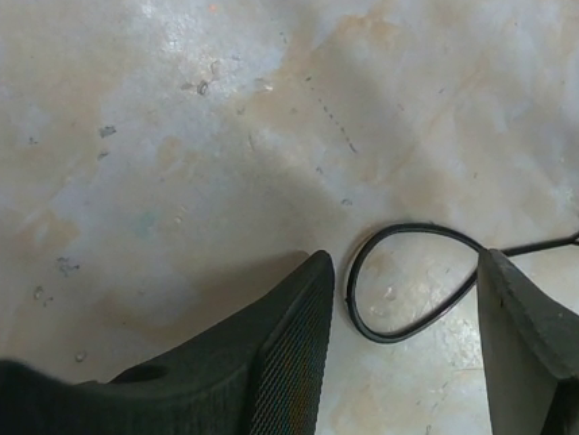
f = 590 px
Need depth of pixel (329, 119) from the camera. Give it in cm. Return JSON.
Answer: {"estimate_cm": 15.1}
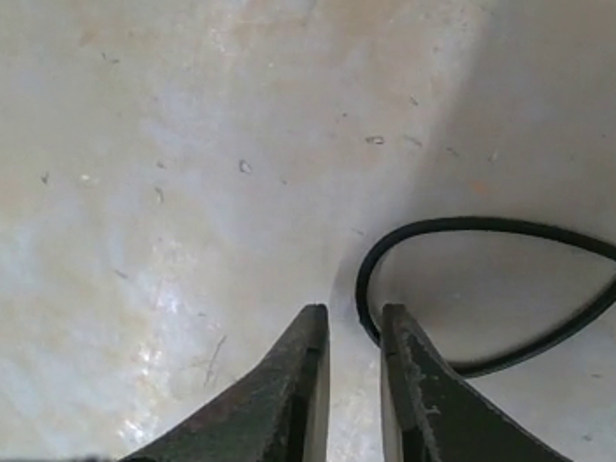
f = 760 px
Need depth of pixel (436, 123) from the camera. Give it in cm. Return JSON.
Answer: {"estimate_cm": 13.2}
